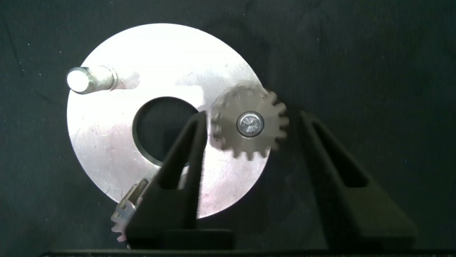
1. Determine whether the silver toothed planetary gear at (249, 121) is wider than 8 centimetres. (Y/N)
N.
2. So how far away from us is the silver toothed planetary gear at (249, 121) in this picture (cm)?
Roughly 12 centimetres.
